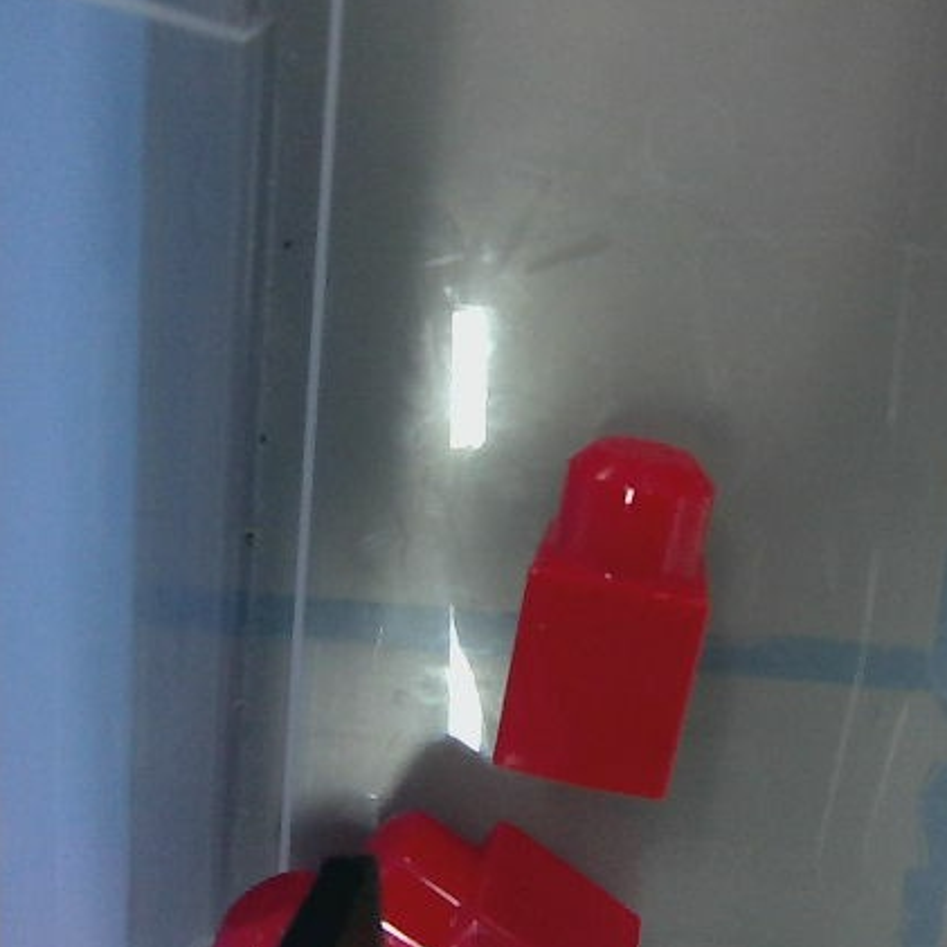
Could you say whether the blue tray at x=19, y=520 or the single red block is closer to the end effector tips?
the single red block
